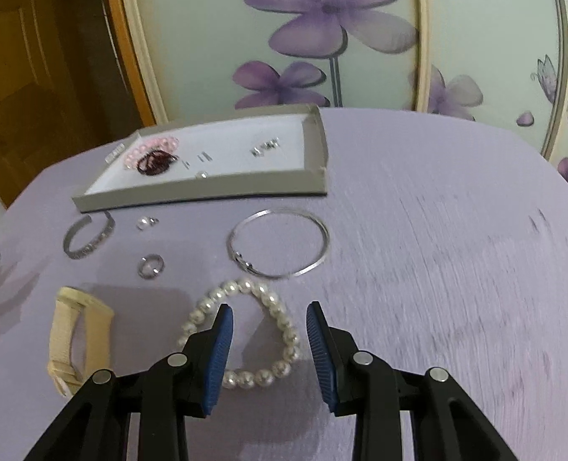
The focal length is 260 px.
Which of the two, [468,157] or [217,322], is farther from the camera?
[468,157]

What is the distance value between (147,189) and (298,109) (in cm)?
23.4

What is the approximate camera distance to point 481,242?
0.551 ft

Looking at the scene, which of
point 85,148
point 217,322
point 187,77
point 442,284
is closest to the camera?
point 217,322

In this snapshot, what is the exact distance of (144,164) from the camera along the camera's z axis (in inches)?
11.81

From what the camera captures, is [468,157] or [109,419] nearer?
[109,419]

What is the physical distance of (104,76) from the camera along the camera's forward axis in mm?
1447

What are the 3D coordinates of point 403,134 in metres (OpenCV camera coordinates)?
(0.164, -0.133, 0.311)

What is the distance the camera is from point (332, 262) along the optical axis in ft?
0.553

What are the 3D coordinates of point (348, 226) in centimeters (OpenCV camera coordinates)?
(4.9, -0.3, 19.2)

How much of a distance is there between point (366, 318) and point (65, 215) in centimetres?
36.9

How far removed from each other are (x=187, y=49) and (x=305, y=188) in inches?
26.46

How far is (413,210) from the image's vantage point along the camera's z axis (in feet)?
0.655

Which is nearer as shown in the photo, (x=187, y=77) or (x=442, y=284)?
(x=442, y=284)

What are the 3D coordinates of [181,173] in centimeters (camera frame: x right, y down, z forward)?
(-11.6, -6.6, 27.4)

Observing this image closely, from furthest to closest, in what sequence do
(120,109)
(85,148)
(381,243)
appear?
(120,109), (85,148), (381,243)

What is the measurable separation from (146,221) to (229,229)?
0.268 ft

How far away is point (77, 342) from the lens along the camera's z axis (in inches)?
5.10

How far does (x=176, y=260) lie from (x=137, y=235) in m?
0.060

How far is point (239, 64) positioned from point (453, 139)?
23.18 inches

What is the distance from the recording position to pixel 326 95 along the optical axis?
680 millimetres

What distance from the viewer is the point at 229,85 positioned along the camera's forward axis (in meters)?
0.662

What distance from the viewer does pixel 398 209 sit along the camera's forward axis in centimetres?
20.3
